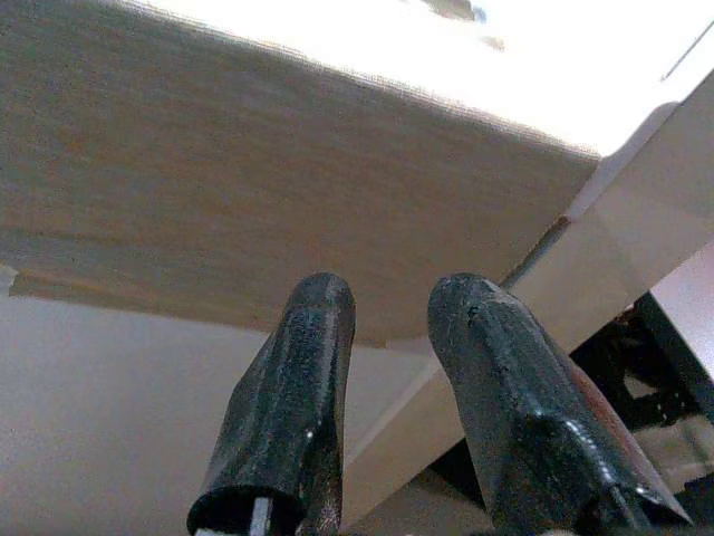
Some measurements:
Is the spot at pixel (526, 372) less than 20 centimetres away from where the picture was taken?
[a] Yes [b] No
[a] Yes

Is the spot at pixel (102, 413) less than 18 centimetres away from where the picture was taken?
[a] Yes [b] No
[b] No

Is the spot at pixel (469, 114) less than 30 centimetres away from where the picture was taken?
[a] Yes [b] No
[a] Yes

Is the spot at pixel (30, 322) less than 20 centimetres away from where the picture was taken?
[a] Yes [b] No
[b] No

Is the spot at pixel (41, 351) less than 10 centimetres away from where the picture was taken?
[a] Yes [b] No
[b] No

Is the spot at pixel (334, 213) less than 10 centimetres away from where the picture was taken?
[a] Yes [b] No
[b] No

